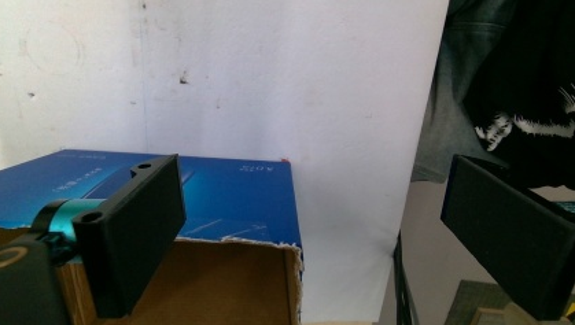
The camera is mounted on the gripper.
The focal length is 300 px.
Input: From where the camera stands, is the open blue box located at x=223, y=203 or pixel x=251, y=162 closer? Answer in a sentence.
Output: Looking at the open blue box located at x=223, y=203 and pixel x=251, y=162, what sits nearer the lens is the open blue box located at x=223, y=203.
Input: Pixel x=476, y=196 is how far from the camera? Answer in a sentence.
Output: In this image, the depth of pixel x=476, y=196 is roughly 3.4 in.
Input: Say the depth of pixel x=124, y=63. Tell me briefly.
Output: Measured from the camera, pixel x=124, y=63 is 11.8 in away.
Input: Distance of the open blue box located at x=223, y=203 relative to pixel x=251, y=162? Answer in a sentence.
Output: The estimated distance from the open blue box located at x=223, y=203 to pixel x=251, y=162 is 4.3 in.
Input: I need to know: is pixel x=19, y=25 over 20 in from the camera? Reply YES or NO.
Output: NO
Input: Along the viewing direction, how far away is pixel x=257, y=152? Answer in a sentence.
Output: In this image, the depth of pixel x=257, y=152 is roughly 13.2 in.
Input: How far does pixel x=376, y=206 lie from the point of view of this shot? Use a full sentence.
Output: The distance from the camera to pixel x=376, y=206 comes out to 14.3 in.
